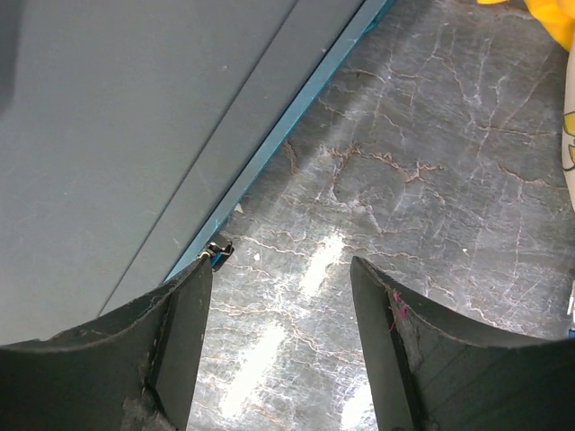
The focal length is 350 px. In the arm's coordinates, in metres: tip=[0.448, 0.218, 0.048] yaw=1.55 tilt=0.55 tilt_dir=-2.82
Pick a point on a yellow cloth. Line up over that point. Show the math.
Yellow cloth: pixel (555, 17)
Going straight down, the gripper lands at: (295, 233)
Error right in the picture ≈ 0.091 m
Error up in the picture ≈ 0.093 m
Picture right, in the arm's axes = (cos(yaw), sin(yaw)) = (cos(1.55), sin(1.55)) = (0.021, 1.000)
Picture up, in the arm's axes = (-sin(yaw), cos(yaw)) = (-1.000, 0.021)
Move = error right · picture right + error up · picture up = 0.091 · (0.021, 1.000) + 0.093 · (-1.000, 0.021) = (-0.091, 0.093) m
New position = tip + move = (0.448, 0.218) + (-0.091, 0.093) = (0.357, 0.311) m
Distance to move = √((-0.091)² + 0.093²) = 0.130 m
Lined up already (within 0.02 m)? 0.130 ≥ 0.02, so no
